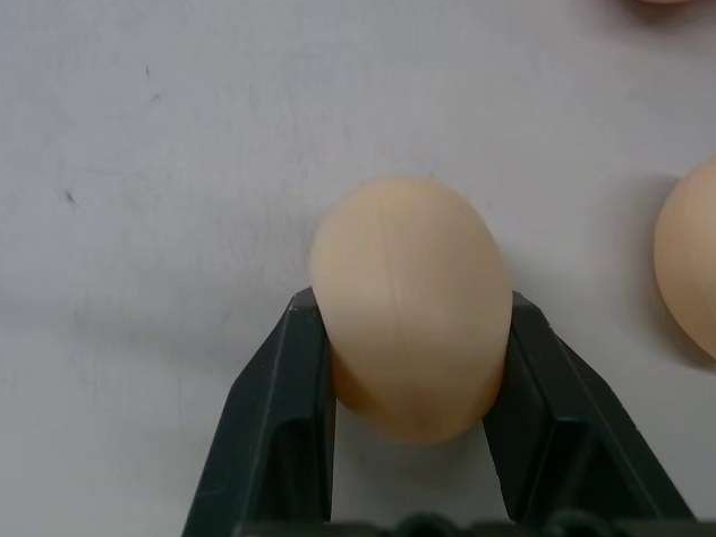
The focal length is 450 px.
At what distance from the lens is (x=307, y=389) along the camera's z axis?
63 mm

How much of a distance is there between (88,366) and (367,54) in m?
0.11

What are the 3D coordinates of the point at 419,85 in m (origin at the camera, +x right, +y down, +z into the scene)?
(0.017, -0.051, 0.124)

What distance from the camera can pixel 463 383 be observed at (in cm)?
7.0

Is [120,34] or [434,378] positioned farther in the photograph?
[120,34]

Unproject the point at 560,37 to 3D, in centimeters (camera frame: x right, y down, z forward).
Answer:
(6.0, -6.8, 13.0)

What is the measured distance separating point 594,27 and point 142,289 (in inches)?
5.77

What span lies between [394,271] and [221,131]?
73mm

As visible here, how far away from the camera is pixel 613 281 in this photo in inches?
4.10

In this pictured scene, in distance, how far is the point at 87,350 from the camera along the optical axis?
10.0cm

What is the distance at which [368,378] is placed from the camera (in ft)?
0.24

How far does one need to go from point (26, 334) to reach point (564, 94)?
150 mm

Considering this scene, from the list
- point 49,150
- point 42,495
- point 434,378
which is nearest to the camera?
point 434,378

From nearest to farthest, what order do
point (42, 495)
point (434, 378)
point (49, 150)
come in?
point (434, 378) < point (42, 495) < point (49, 150)

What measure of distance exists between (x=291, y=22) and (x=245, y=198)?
0.06 m

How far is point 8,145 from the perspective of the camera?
0.382 ft

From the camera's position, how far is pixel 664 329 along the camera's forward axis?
0.332 ft

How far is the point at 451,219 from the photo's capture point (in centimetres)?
7.7

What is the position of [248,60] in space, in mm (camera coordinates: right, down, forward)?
(-31, -59, 126)

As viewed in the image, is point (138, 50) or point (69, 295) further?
point (138, 50)

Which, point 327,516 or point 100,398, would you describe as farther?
point 100,398

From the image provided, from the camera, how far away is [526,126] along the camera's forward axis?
120 mm
